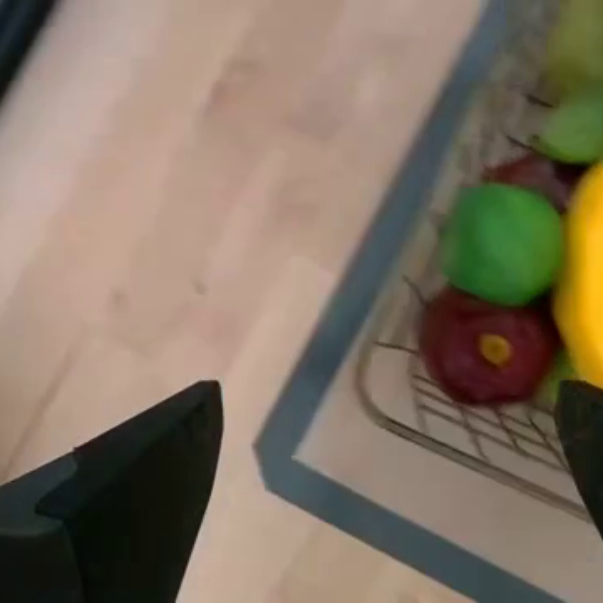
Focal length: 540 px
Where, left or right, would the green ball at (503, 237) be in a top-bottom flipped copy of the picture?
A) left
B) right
B) right
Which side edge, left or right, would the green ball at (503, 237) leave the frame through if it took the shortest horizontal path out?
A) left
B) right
B) right
